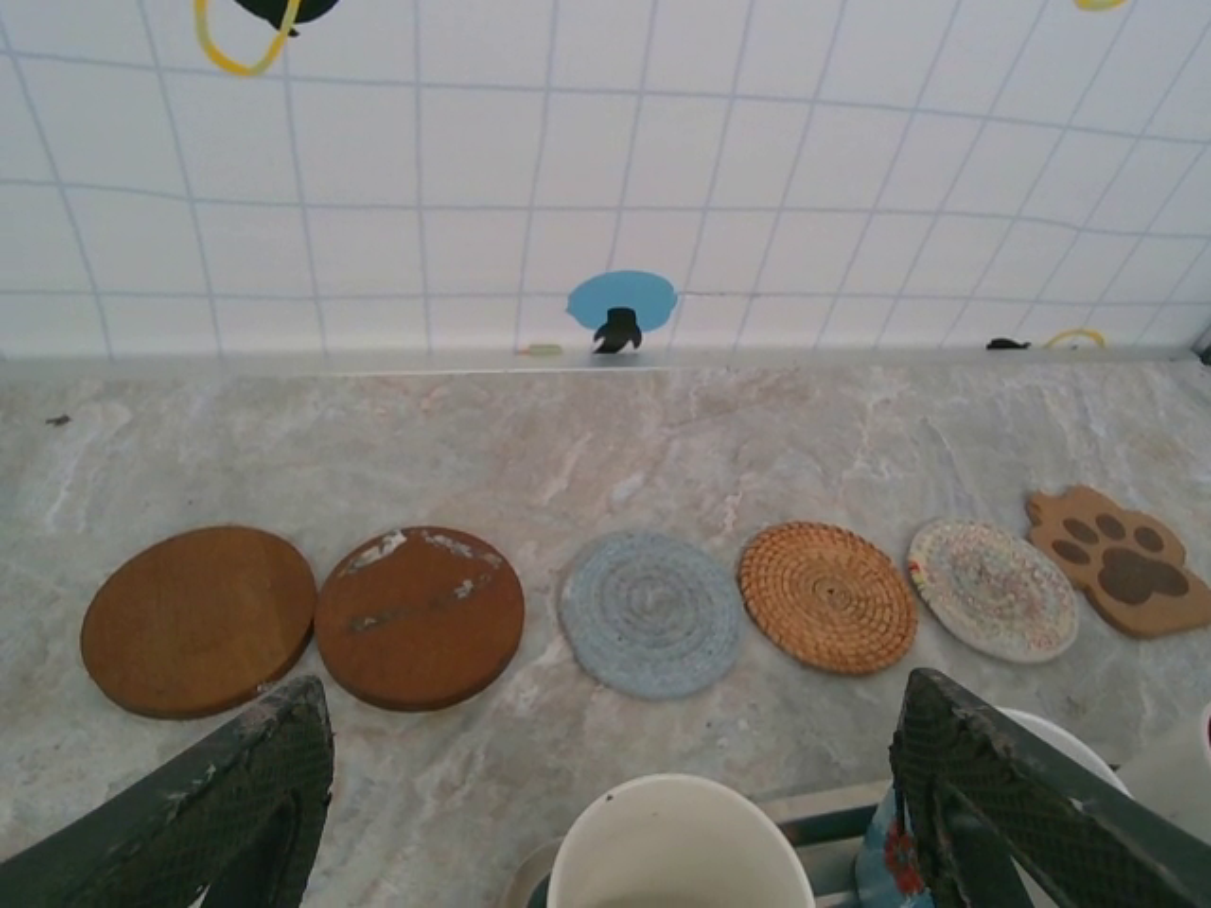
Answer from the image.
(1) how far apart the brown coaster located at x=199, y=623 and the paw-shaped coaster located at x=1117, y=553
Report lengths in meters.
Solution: 0.564 meters.
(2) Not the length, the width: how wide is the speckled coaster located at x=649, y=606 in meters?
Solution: 0.102 meters.
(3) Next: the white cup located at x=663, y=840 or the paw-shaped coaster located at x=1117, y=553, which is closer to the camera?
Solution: The white cup.
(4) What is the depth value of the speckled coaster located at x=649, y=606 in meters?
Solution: 0.419 meters.
